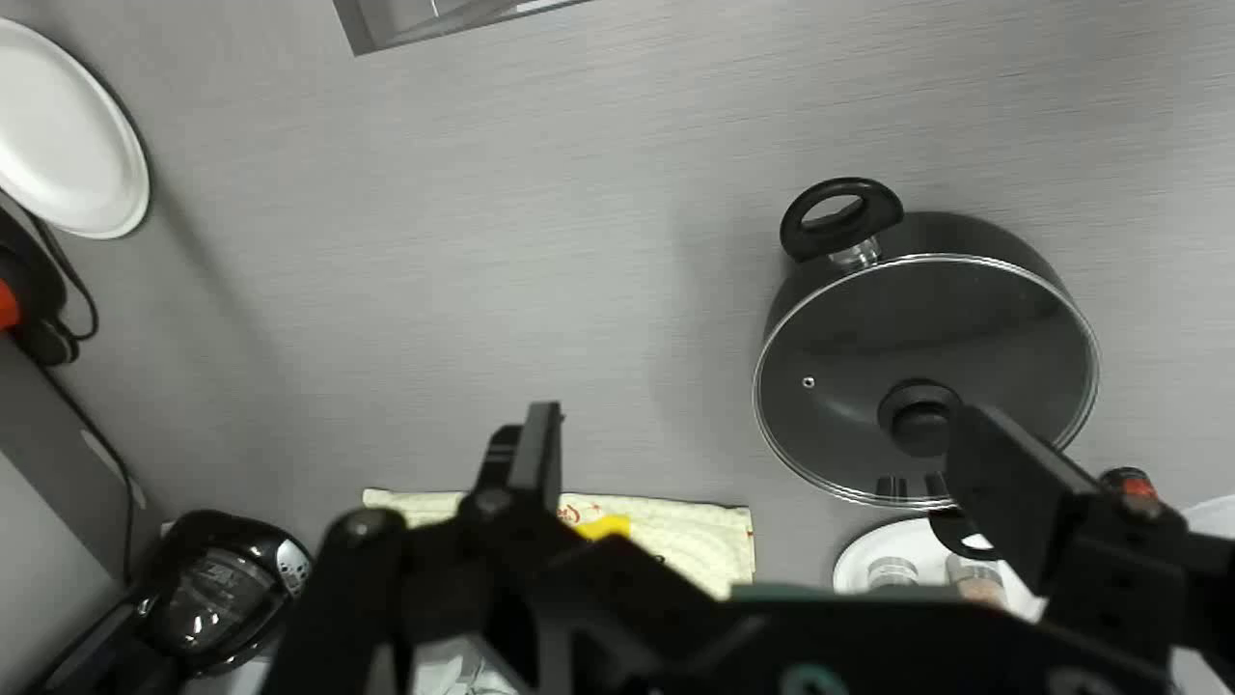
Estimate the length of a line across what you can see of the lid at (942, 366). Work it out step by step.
Physical size ~ 25.0 cm
Endpoints: (778, 453), (1068, 300)
Apparent size = sqrt((1068 - 778)**2 + (453 - 300)**2) = 328 px
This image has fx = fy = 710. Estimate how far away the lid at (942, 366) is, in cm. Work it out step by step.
Depth = focal length * physical size / apparent size = 710 * 25.0 / 328 = 54.1 cm
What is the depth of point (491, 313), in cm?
75.4
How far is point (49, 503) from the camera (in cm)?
106.7
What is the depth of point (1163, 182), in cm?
53.1
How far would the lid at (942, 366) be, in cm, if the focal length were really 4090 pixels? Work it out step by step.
Depth = focal length * physical size / apparent size = 4090 * 25.0 / 328 = 311.7 cm
